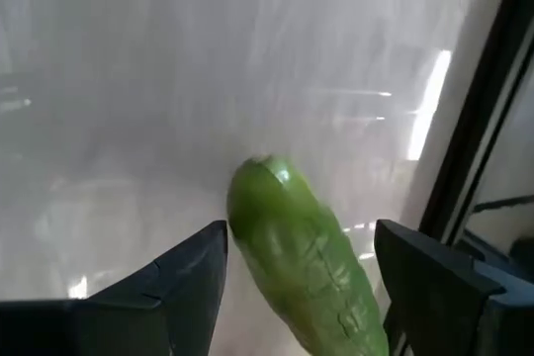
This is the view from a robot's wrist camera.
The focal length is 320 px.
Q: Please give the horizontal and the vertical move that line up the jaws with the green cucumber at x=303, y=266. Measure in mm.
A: left: 1 / down: 13
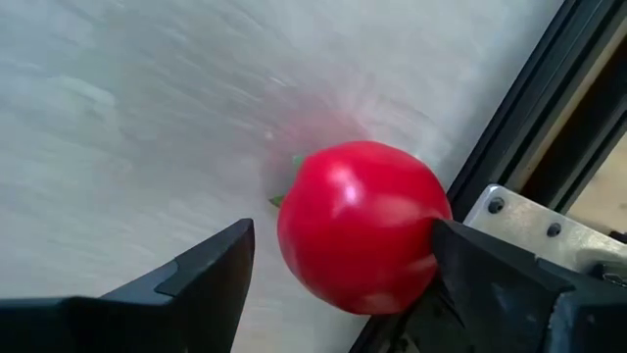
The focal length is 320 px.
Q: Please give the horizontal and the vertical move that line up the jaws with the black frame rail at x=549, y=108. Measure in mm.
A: right: 112 / up: 31
